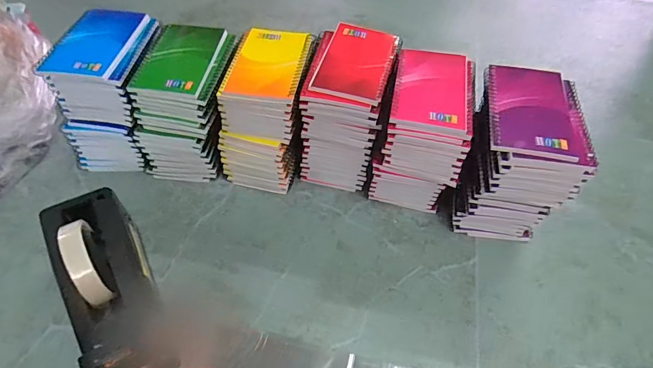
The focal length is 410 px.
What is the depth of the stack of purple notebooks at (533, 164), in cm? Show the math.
Endpoints: (524, 67), (524, 241)
Physical span ≈ 20.9 cm
Span in the image = 241 - 67 = 174 px
Depth = focal length * physical span / span in the image = 410 * 20.9 / 174 = 49.2 cm
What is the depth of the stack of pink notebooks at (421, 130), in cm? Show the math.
Endpoints: (445, 52), (406, 208)
Physical span ≈ 20.6 cm
Span in the image = sqrt((445 - 406)^2 + (208 - 52)^2) = 161 px
Depth = focal length * physical span / span in the image = 410 * 20.6 / 161 = 52.5 cm
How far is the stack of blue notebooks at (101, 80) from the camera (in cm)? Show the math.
Endpoints: (97, 9), (97, 171)
Physical span ≈ 22.3 cm
Span in the image = 171 - 9 = 162 px
Depth = focal length * physical span / span in the image = 410 * 22.3 / 162 = 56.4 cm
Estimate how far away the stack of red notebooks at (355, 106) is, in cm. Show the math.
Endpoints: (359, 26), (320, 185)
Physical span ≈ 22.1 cm
Span in the image = sqrt((359 - 320)^2 + (185 - 26)^2) = 164 px
Depth = focal length * physical span / span in the image = 410 * 22.1 / 164 = 55.2 cm
